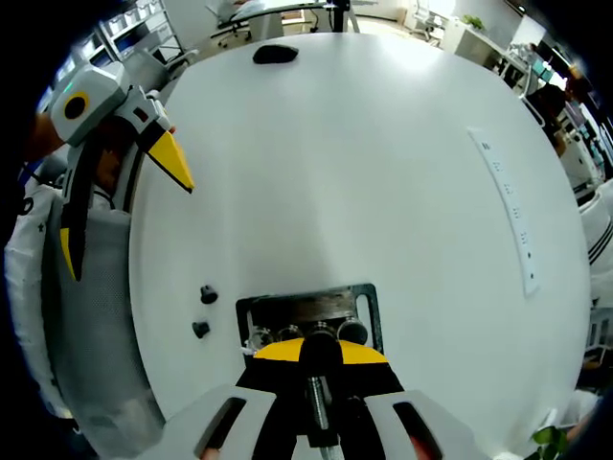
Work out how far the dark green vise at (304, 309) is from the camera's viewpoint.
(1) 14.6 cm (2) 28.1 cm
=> 1
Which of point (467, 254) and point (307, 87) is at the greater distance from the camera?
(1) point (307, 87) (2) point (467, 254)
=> 1
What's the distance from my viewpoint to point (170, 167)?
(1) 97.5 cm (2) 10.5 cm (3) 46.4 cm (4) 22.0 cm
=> 2
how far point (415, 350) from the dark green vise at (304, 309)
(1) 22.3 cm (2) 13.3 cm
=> 2
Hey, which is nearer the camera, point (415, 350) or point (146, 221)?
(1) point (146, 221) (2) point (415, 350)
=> 2
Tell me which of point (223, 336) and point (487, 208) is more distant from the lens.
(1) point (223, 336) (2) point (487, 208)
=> 2
